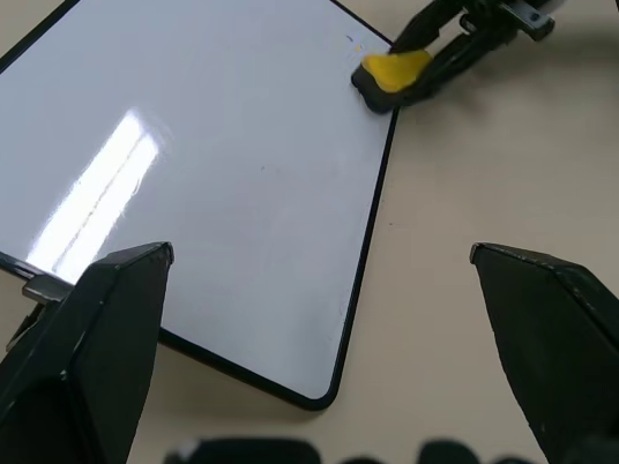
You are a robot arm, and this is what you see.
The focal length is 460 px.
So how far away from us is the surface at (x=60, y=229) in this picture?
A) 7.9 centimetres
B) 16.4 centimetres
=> B
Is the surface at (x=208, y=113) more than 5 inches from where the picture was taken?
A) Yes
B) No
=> A
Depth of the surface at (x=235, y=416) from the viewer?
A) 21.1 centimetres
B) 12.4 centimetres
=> A
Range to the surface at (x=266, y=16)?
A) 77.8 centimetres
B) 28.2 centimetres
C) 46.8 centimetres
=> B
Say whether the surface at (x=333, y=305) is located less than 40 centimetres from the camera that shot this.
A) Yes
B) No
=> A
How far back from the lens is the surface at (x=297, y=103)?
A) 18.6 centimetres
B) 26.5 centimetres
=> B
